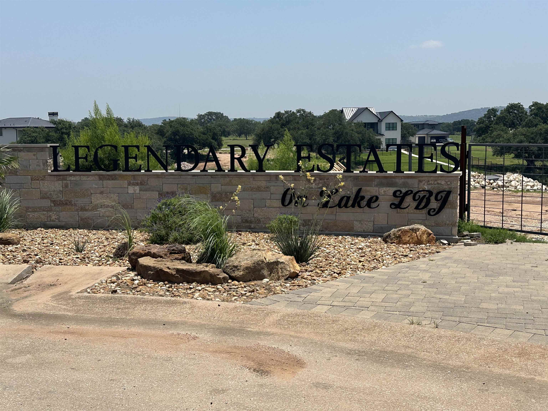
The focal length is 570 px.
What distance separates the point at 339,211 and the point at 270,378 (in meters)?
8.91

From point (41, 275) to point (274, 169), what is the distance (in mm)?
24581

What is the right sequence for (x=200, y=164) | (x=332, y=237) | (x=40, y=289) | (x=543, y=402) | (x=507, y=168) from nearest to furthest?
(x=543, y=402), (x=40, y=289), (x=332, y=237), (x=507, y=168), (x=200, y=164)

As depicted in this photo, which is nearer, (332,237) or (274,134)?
(332,237)

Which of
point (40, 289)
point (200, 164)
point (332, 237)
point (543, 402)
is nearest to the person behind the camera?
point (543, 402)

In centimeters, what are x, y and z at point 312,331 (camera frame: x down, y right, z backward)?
(166, 51, -745)

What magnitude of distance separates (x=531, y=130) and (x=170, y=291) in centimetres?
5789

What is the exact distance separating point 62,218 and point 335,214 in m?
7.45

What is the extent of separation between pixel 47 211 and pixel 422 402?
41.8 ft

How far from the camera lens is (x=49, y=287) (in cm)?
955

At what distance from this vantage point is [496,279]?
985 centimetres

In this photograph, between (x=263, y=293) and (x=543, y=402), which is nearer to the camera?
(x=543, y=402)

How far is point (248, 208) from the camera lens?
1491cm

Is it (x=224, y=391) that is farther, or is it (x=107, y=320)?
(x=107, y=320)

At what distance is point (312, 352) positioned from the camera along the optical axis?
22.2 ft

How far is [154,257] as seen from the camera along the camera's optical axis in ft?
33.4

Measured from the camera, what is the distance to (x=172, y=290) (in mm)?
9258

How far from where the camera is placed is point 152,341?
714 cm

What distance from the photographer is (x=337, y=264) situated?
1112cm

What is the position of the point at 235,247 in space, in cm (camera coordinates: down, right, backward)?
(80, -73, -1073)

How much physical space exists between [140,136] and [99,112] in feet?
7.15

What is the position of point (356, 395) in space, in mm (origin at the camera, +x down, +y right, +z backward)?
(1885, 817, -5609)

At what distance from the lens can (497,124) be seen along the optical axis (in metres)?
74.4
